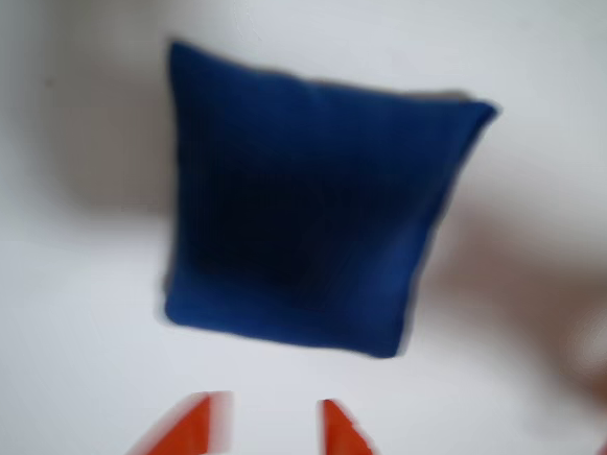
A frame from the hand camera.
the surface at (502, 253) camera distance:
16.5 cm.
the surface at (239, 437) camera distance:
20.8 cm.
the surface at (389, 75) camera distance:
14.6 cm.
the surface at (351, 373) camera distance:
19.3 cm.
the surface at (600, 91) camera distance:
15.2 cm.
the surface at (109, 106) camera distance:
14.1 cm.
